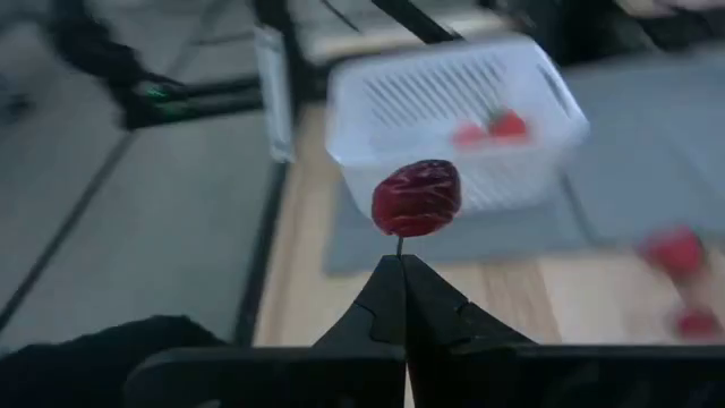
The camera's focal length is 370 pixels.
depth of the dark red fruit at pixel (418, 197) = 109 mm
the tupperware at pixel (454, 119) camera depth = 405 mm
Euclidean distance the tupperware at pixel (454, 119) to the dark red fruit at pixel (418, 197) = 322 mm
camera-to-point (606, 322) distance = 256 mm
point (407, 245) depth = 322 mm
Euclidean point (606, 173)–point (407, 245) = 194 mm
